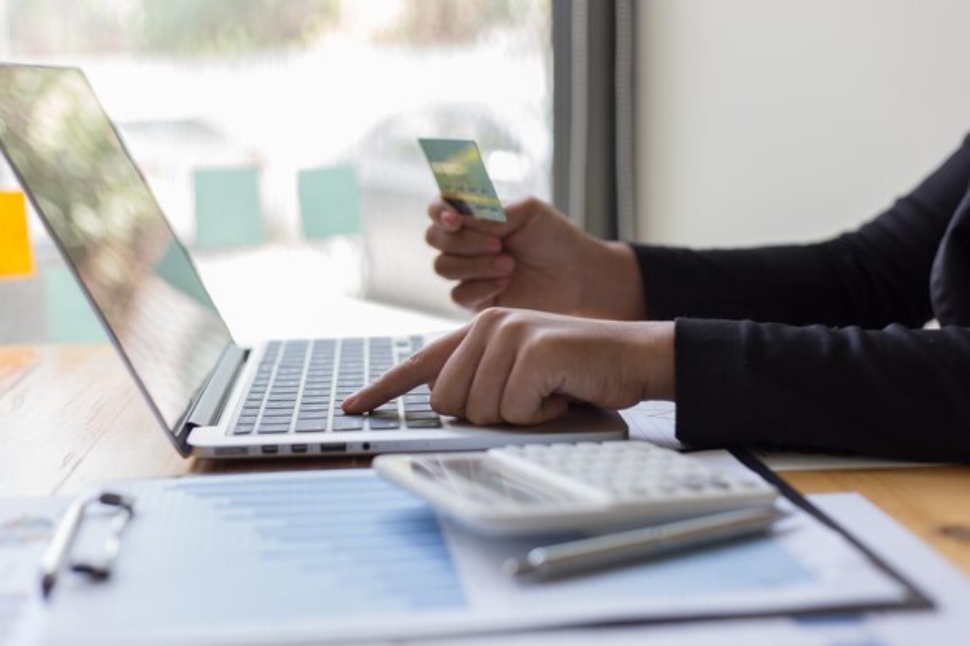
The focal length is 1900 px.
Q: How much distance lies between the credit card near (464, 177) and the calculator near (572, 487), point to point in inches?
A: Close to 17.2 inches.
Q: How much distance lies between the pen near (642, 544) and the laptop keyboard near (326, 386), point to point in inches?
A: Close to 13.5 inches.
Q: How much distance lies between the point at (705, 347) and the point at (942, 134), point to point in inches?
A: Close to 24.4 inches.
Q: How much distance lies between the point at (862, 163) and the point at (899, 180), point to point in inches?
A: Close to 2.6 inches.
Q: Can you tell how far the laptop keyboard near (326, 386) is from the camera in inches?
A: That's 42.4 inches.
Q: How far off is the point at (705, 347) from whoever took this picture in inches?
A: I'd estimate 37.1 inches.
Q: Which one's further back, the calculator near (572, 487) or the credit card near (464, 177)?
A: Farther: the credit card
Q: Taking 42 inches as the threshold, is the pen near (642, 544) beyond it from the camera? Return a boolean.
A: False
